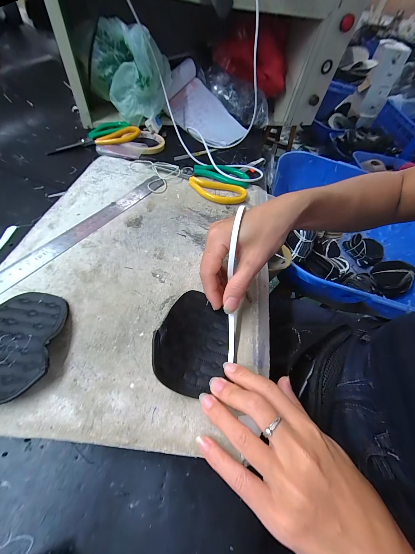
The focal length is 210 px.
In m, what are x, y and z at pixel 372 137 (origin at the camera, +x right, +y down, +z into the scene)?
(1.409, -1.191, 1.815)

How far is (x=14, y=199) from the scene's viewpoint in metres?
0.346

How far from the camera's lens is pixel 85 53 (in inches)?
17.56

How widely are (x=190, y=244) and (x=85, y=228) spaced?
14.2 centimetres

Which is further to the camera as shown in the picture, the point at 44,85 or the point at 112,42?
the point at 44,85

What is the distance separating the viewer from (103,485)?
0.556 ft

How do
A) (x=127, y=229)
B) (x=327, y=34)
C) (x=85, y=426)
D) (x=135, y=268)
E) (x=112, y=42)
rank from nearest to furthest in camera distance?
(x=85, y=426), (x=135, y=268), (x=127, y=229), (x=112, y=42), (x=327, y=34)

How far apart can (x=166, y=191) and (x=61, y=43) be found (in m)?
0.365

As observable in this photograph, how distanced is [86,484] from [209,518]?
100 millimetres

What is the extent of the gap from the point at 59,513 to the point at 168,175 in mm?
421

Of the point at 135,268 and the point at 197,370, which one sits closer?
the point at 197,370

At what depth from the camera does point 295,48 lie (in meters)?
0.530

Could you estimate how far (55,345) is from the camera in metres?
0.199

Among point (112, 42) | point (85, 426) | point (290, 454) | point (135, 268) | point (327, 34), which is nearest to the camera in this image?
point (290, 454)

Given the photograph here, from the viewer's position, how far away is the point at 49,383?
18.2cm

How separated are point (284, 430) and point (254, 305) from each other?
0.126m

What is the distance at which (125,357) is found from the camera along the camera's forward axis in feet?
0.663

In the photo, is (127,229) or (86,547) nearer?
(86,547)

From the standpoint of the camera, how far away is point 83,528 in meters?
0.156

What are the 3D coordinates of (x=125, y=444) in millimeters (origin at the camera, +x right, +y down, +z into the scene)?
(-64, 129, 164)

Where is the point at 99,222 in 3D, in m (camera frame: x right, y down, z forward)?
(-0.150, -0.075, 0.297)

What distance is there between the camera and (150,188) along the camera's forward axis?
1.167 feet

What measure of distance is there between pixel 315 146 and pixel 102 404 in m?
2.896
